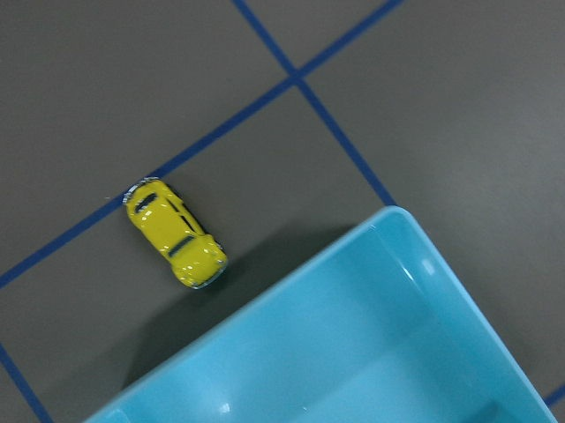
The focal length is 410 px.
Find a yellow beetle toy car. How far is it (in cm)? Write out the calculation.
Location: (157, 211)
Endpoints: (135, 184), (213, 279)
Span in pixels = √((213 − 135)² + (279 − 184)²) = 123 px
Actual span ≈ 11.8 cm
Distance from the camera = focal length × actual span ÷ span in pixels = 410 × 11.8 ÷ 123 = 39.3 cm
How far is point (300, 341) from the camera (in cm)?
39.3
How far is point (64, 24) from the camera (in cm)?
41.3
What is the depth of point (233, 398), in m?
0.392
